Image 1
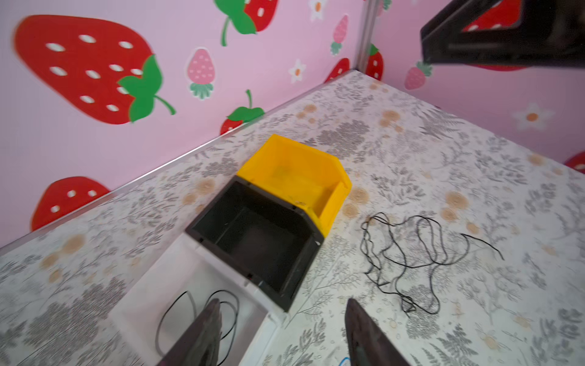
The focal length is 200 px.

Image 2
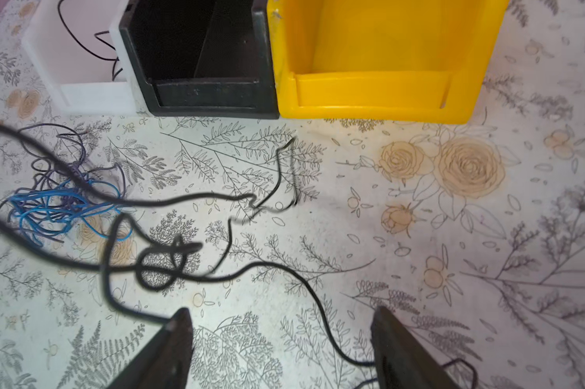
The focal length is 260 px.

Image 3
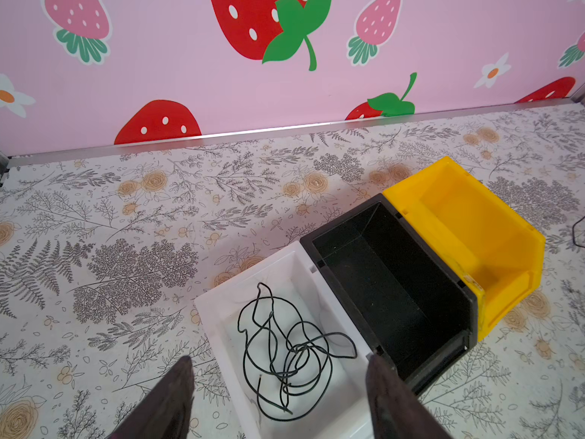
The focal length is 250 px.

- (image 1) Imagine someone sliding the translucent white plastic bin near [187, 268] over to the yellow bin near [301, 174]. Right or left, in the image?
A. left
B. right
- B
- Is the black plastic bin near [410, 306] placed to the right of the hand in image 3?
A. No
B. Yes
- B
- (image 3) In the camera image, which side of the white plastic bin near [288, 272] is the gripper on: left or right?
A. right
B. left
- B
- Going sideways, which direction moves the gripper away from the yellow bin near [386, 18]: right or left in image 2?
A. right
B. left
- B
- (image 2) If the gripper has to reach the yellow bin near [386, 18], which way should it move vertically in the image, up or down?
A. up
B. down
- A
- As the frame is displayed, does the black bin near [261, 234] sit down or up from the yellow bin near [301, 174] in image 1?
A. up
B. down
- B
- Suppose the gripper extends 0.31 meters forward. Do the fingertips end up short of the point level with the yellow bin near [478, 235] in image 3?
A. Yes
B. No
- B
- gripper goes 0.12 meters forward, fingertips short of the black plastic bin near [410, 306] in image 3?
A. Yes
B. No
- A
